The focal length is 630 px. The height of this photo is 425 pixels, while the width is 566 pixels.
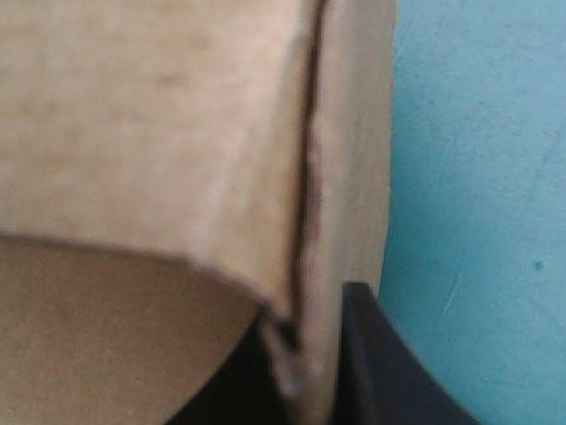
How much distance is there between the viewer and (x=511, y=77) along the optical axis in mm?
280

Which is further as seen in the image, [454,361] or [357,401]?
[454,361]

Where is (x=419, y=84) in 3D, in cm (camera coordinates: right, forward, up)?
(6.3, 28.9, 6.0)

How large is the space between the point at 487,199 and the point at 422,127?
0.04 metres

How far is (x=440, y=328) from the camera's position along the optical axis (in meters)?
0.29

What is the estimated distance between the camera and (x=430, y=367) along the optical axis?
29.3cm

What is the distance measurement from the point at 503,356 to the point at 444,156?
93 mm

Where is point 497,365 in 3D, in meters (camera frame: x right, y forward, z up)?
(0.096, 0.286, -0.068)

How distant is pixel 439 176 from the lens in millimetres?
288

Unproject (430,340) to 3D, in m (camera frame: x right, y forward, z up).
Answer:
(0.067, 0.292, -0.058)

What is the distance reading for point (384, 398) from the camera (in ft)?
0.27

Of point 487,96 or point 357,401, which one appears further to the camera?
point 487,96

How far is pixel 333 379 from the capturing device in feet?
0.34

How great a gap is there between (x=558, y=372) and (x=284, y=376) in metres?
0.23

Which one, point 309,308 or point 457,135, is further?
point 457,135

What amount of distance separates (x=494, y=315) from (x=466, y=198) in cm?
5.3

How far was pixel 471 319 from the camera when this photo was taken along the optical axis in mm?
288

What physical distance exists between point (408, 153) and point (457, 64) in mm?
47

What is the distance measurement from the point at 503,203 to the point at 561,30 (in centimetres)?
8.2

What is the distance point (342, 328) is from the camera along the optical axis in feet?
0.34

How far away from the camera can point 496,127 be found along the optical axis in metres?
0.28
